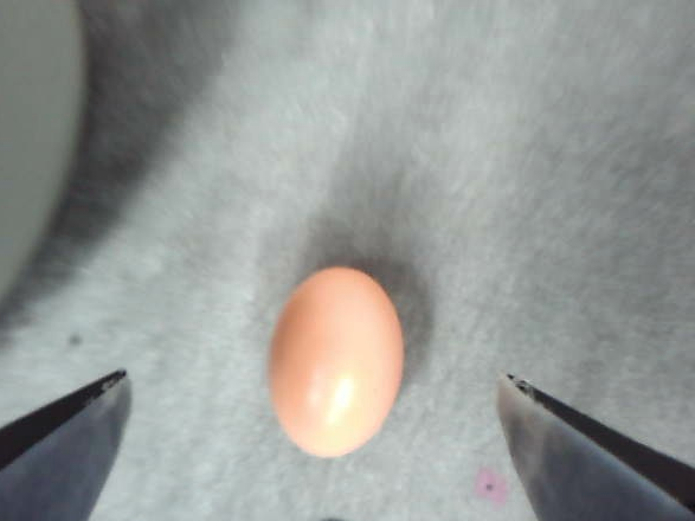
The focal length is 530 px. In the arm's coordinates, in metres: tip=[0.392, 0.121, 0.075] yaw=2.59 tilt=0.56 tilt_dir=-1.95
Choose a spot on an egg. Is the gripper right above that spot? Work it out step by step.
Egg: pixel (335, 355)
Going straight down, the gripper lands at: (333, 385)
Gap right in the picture ≈ 0.001 m
Gap up in the picture ≈ 0.009 m
Picture right, in the arm's axes = (cos(yaw), sin(yaw)) = (cos(2.59), sin(2.59)) = (-0.852, 0.524)
Picture up, in the arm's axes = (-sin(yaw), cos(yaw)) = (-0.524, -0.852)
Move = gap right × picture right + gap up × picture up = 0.001 × (-0.852, 0.524) + 0.009 × (-0.524, -0.852) = (-0.006, -0.007) m
Target = tip + move = (0.392, 0.121) + (-0.006, -0.007) = (0.386, 0.114) m
Length of the move = √((-0.006)² + (-0.007)²) = 0.009 m
Lined up (within 0.02 m)? 0.009 < 0.02, so yes
